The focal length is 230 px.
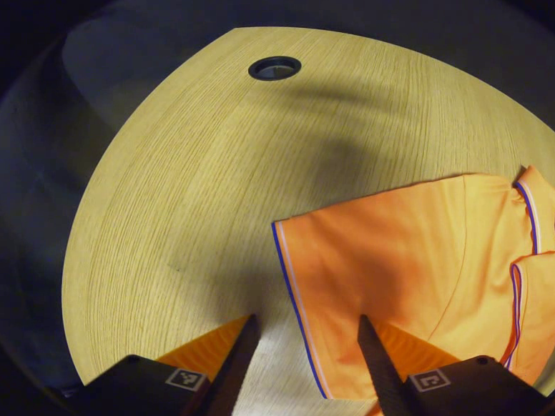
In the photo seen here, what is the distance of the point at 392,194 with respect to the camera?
0.503ft

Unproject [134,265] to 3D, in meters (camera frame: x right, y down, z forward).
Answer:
(-0.129, 0.053, 0.169)

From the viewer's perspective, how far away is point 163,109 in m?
0.214

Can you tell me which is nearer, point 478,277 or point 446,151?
point 478,277

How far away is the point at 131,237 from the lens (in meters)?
0.176

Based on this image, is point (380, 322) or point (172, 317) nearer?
point (380, 322)

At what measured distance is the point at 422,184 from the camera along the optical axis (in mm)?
152

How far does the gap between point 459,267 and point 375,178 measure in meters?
0.106

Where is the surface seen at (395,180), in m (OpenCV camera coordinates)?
(0.089, -0.026, 0.158)

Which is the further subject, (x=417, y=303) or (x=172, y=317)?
(x=172, y=317)

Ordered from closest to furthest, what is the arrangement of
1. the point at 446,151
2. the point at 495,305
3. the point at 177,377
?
1. the point at 177,377
2. the point at 495,305
3. the point at 446,151

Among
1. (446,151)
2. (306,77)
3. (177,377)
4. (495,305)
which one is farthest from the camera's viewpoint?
(306,77)

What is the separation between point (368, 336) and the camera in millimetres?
111

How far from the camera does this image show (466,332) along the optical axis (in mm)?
109

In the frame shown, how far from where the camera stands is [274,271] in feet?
0.499

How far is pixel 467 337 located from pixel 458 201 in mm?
131

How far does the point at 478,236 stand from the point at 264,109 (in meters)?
0.223

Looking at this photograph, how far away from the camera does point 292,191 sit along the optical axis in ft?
0.545

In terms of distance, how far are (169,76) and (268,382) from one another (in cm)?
39.5

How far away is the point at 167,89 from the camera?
0.742ft

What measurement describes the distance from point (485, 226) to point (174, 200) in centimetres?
26.0

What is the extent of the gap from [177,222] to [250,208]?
0.063 m

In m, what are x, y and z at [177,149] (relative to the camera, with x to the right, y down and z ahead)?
(-0.095, -0.063, 0.193)
